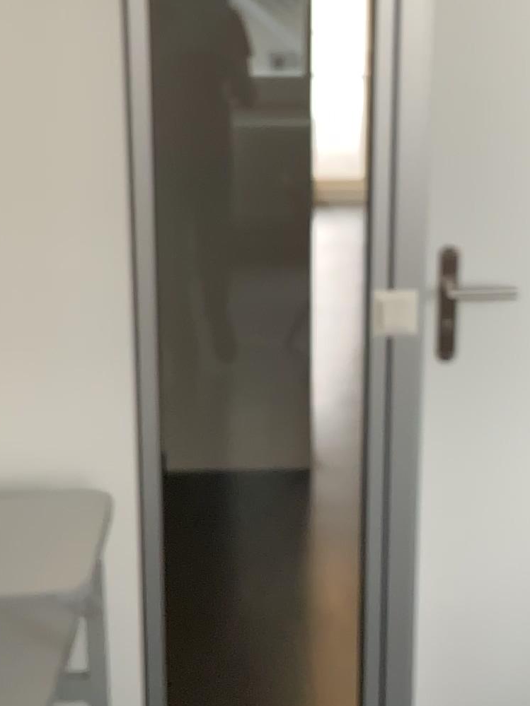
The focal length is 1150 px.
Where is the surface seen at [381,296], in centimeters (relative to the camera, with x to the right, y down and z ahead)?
(22, -11, 213)

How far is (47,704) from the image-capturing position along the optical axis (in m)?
1.98

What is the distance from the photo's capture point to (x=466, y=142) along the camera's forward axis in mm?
2081

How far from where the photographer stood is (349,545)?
3.39m

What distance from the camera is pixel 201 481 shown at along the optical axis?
3.85m

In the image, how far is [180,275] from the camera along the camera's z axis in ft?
12.4

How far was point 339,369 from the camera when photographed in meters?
4.22

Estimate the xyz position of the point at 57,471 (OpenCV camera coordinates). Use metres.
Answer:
(-0.39, 0.22, 2.20)

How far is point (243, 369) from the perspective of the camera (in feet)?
12.6

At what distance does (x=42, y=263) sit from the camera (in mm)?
2082

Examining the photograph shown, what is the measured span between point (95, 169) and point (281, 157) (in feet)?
5.40

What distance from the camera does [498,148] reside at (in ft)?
6.85

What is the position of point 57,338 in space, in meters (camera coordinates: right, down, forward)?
(-0.38, -0.03, 2.13)
